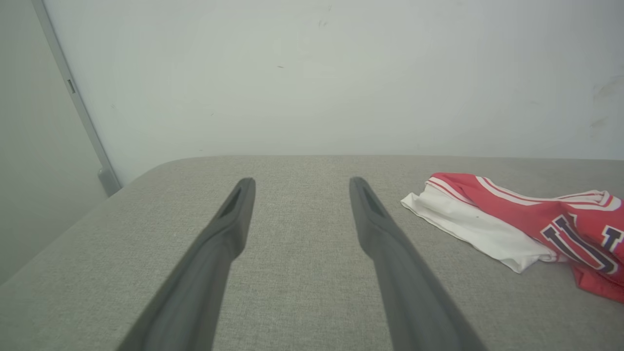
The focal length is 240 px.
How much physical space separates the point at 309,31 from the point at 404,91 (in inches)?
11.02

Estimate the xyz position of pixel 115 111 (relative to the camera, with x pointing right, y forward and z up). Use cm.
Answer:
(-58.4, 69.9, 17.3)

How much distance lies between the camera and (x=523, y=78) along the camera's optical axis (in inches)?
22.40

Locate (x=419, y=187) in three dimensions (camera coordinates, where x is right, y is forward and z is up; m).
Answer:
(0.169, 0.364, -0.029)

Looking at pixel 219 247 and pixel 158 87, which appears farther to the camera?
pixel 158 87

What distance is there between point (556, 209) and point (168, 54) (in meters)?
0.800

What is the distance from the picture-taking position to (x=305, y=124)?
67.0cm

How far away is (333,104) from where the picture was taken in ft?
2.090

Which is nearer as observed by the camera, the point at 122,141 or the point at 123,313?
the point at 123,313

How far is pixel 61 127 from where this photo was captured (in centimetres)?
63.1

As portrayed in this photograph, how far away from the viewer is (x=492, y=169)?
408 mm

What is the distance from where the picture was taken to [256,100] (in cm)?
65.1

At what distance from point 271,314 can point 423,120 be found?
607 mm

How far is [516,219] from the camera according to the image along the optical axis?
24.8 cm

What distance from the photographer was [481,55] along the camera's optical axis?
55.4cm

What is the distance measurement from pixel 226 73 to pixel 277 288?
57.1 centimetres

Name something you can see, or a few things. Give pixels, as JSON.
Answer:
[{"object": "garment", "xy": [575, 214]}]

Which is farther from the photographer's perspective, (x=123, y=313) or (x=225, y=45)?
(x=225, y=45)
